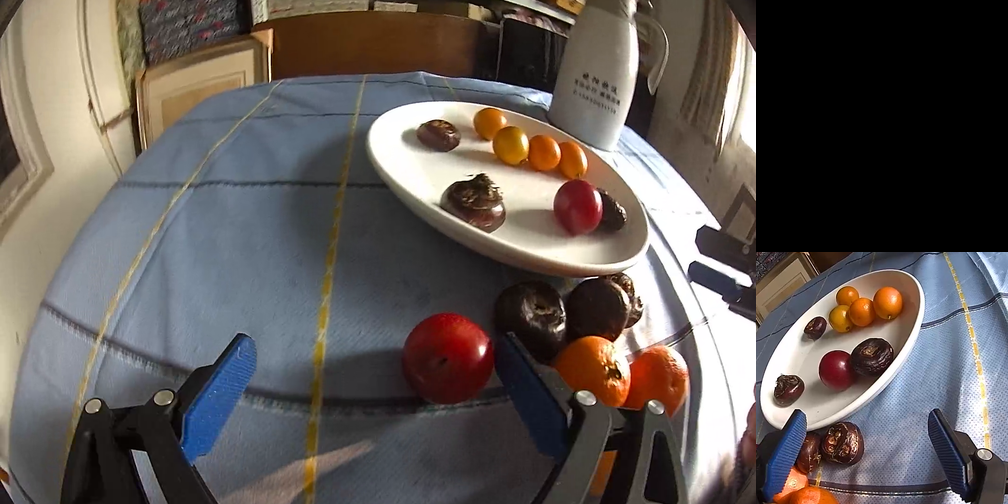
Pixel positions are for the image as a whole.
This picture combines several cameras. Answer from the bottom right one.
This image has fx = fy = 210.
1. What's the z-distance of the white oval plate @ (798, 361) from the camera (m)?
~0.333 m
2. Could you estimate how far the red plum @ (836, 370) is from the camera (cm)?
~20.3 cm
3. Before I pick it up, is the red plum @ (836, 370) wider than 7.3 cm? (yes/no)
No
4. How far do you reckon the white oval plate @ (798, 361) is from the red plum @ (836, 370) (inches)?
~6.1 in
